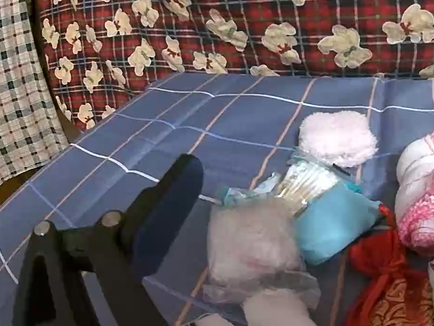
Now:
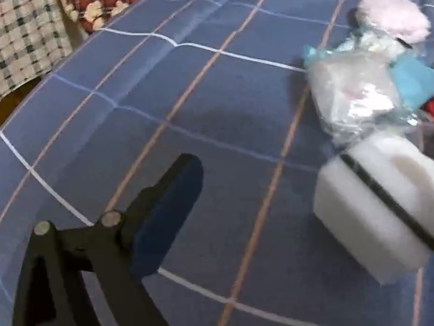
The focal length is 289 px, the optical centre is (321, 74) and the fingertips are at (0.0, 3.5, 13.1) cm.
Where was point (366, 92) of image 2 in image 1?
[253, 253]
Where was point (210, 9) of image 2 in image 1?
[164, 132]
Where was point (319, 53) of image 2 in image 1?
[232, 197]
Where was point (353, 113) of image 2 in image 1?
[235, 276]
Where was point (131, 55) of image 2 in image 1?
[88, 177]
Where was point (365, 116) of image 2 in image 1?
[249, 279]
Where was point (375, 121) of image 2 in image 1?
[262, 284]
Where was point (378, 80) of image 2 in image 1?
[272, 236]
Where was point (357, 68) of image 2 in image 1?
[246, 225]
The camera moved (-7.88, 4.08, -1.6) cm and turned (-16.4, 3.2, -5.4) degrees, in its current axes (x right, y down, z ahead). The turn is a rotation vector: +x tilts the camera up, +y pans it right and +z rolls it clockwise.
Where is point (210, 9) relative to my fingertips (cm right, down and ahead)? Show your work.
In image 1: (164, 132)
Lens distortion: too large to triangulate
Depth by eye ≈ 32.1 cm
Right of the camera ≈ -13.2 cm
Down from the camera ≈ -7.8 cm
Offset = (right, down, depth) - fingertips = (-13.2, -7.8, 32.1) - (0.0, 3.5, 13.1) = (-13.2, -11.3, 19.0) cm
Between the fingers? no
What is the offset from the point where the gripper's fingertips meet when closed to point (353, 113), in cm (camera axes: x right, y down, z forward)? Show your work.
In image 1: (235, 276)
Lens distortion: too large to triangulate
Depth by eye ≈ 16.1 cm
Right of the camera = (x - centre x) × depth / focal length = (353 - 321) × 16.1 / 289 = 1.8 cm
Down from the camera = (y - centre y) × depth / focal length = (113 - 74) × 16.1 / 289 = 2.2 cm
Offset = (right, down, depth) - fingertips = (1.8, 2.2, 16.1) - (0.0, 3.5, 13.1) = (1.8, -1.3, 3.0) cm
Between the fingers? no
